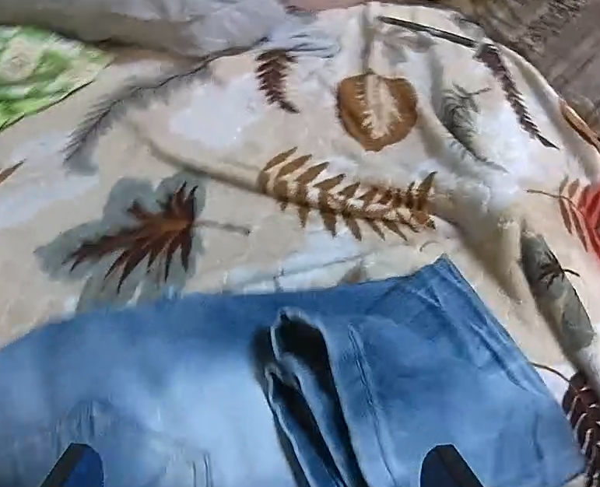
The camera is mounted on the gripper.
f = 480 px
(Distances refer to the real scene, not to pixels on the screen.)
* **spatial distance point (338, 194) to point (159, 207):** 151 mm
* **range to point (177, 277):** 326 mm
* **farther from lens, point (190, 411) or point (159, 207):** point (159, 207)
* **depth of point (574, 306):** 335 mm
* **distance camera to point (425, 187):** 401 mm
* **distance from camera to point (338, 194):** 413 mm
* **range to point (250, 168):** 412 mm
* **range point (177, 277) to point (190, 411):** 122 mm
